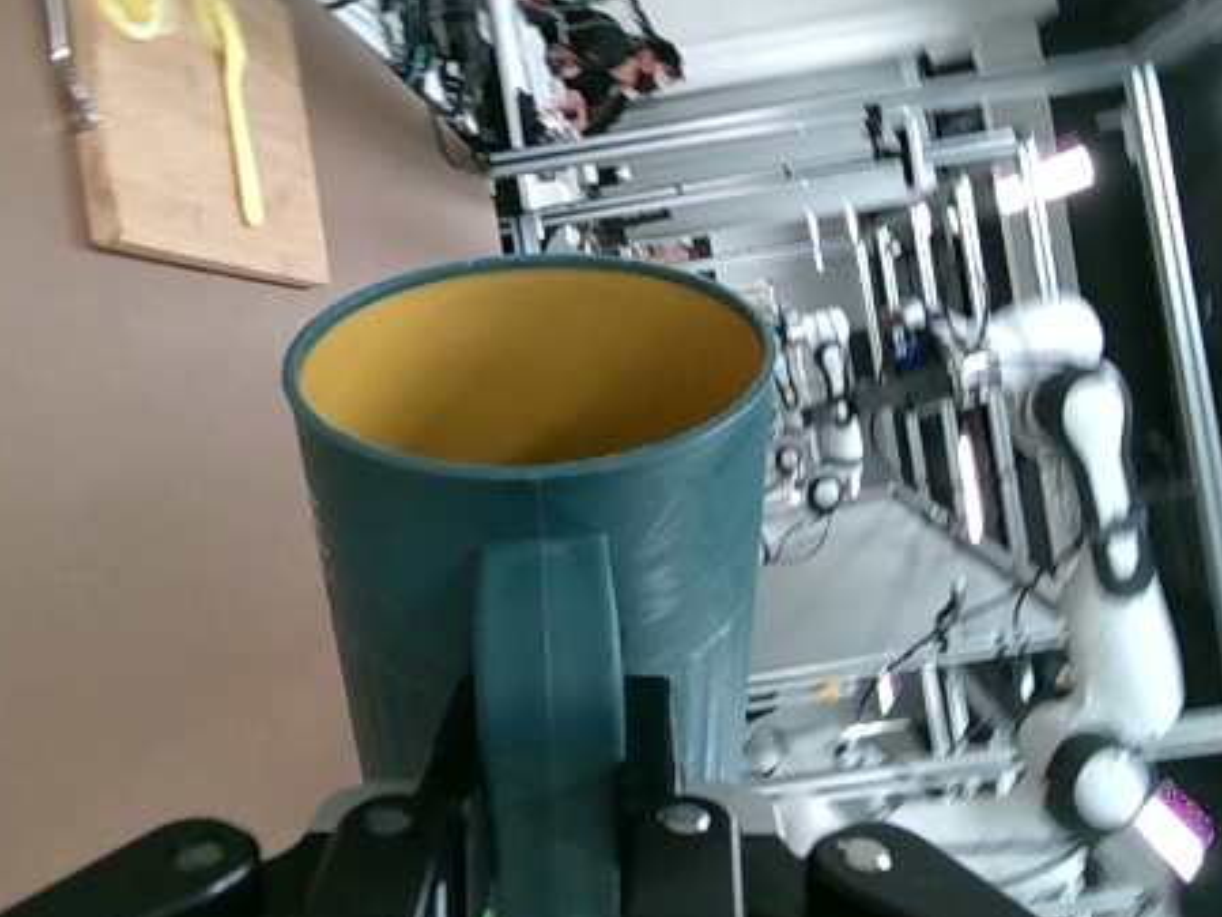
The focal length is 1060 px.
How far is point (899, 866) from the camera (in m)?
0.107
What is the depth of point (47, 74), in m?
0.538
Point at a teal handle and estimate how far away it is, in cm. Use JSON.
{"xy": [551, 700], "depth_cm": 12.6}
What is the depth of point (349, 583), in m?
0.156
